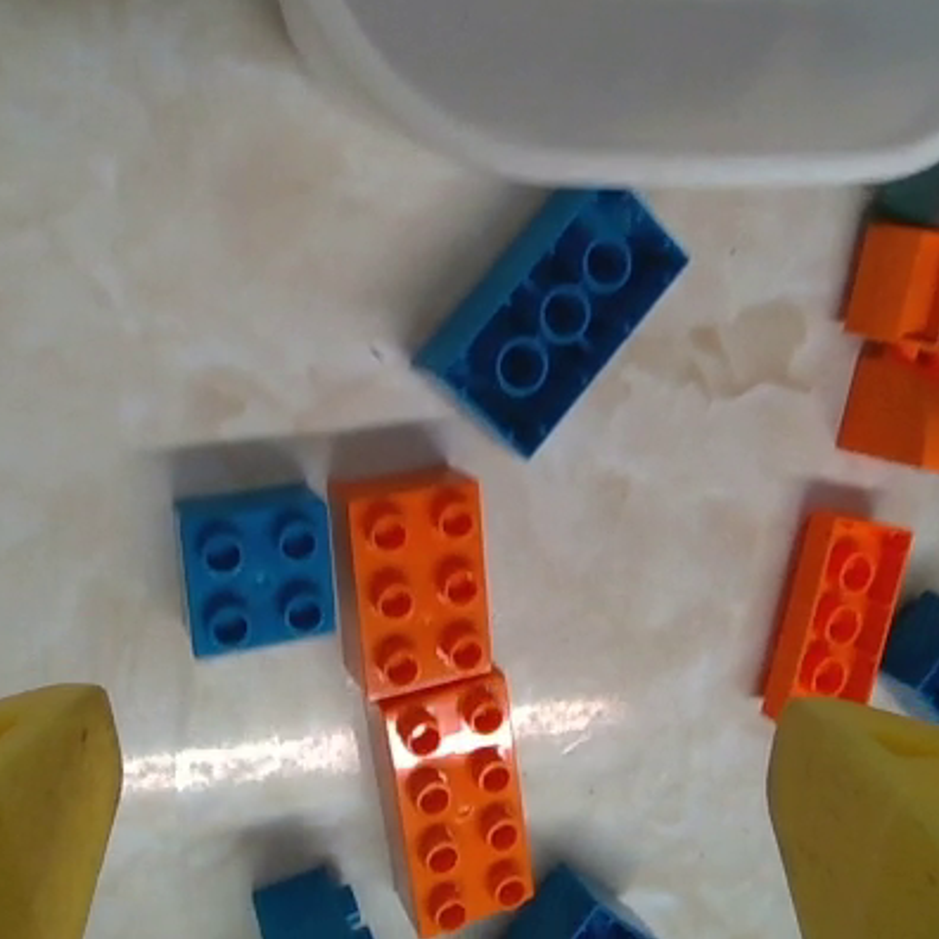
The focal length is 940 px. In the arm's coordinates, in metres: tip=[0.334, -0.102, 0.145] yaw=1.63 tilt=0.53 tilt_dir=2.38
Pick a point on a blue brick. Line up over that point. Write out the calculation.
Blue brick: pixel (318, 916)
Going straight down, the gripper lands at: (237, 504)
Error right in the picture ~ 0.017 m
Error up in the picture ~ -0.102 m
Picture right, in the arm's axes = (cos(yaw), sin(yaw)) = (cos(1.63), sin(1.63)) = (-0.059, 0.998)
Picture up, in the arm's axes = (-sin(yaw), cos(yaw)) = (-0.998, -0.059)
Move = error right * picture right + error up * picture up = 0.017 * (-0.059, 0.998) + (-0.102) * (-0.998, -0.059) = (0.101, 0.023) m
Target = tip + move = (0.334, -0.102) + (0.101, 0.023) = (0.435, -0.079) m
Distance to move = sqrt(0.101**2 + 0.023**2) = 0.104 m
Lined up already (within 0.02 m)? 0.104 >= 0.02, so no
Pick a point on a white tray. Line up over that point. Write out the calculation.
White tray: pixel (646, 141)
Going straight down, the gripper lands at: (237, 504)
Error right in the picture ~ 0.068 m
Error up in the picture ~ 0.073 m
Picture right, in the arm's axes = (cos(yaw), sin(yaw)) = (cos(1.63), sin(1.63)) = (-0.059, 0.998)
Picture up, in the arm's axes = (-sin(yaw), cos(yaw)) = (-0.998, -0.059)
Move = error right * picture right + error up * picture up = 0.068 * (-0.059, 0.998) + 0.073 * (-0.998, -0.059) = (-0.077, 0.064) m
Target = tip + move = (0.334, -0.102) + (-0.077, 0.064) = (0.257, -0.038) m
Distance to move = sqrt((-0.077)**2 + 0.064**2) = 0.100 m
Lined up already (within 0.02 m)? 0.100 >= 0.02, so no
